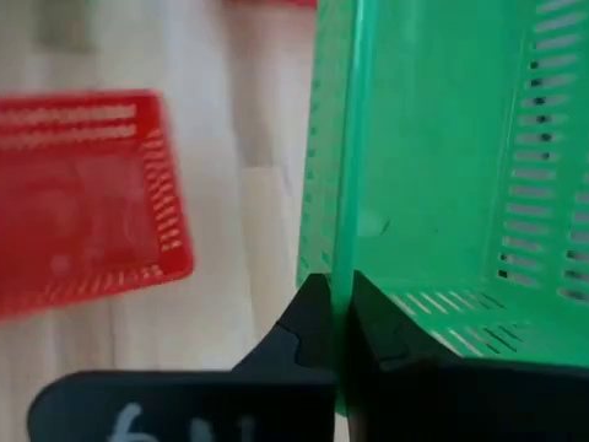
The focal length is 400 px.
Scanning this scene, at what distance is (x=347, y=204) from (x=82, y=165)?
235 millimetres

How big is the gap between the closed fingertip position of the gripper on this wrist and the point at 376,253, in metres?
0.065

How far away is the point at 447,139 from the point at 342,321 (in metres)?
0.115

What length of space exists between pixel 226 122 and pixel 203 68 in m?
0.046

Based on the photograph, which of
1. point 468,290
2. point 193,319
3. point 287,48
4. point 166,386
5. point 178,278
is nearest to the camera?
point 166,386

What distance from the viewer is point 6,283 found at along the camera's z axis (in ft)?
0.766

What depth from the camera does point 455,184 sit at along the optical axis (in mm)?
177

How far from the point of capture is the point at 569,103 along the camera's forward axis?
0.551 ft

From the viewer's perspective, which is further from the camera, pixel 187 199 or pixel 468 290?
pixel 187 199

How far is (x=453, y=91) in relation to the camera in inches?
6.73

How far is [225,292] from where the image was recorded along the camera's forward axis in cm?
29.3

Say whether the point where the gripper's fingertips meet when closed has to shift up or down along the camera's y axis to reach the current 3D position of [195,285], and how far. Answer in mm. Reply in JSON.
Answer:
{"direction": "down", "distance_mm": 27}

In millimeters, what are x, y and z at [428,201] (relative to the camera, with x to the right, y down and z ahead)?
(58, -8, 174)

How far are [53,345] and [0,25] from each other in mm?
214

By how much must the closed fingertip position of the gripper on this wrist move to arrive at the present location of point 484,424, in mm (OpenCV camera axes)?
(14, 4, -65)

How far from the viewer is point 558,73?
0.170 m

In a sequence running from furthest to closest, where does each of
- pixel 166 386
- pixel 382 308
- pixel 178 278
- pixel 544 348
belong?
pixel 178 278 > pixel 544 348 > pixel 382 308 > pixel 166 386

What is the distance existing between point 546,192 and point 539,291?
1.71 inches

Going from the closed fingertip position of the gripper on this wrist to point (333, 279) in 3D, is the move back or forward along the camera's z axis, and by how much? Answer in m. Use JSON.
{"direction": "back", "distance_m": 0.020}

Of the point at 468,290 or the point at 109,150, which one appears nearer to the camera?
the point at 468,290

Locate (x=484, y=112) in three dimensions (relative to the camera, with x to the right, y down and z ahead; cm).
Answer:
(8.4, -4.8, 17.8)

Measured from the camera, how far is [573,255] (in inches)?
6.57

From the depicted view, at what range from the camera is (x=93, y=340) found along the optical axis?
9.97 inches

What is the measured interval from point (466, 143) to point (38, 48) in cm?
27.9

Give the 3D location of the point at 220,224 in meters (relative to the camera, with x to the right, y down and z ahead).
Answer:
(-0.056, 0.002, 0.299)

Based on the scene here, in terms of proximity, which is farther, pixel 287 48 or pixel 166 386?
pixel 287 48

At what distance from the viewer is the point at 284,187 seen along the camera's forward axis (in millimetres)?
326
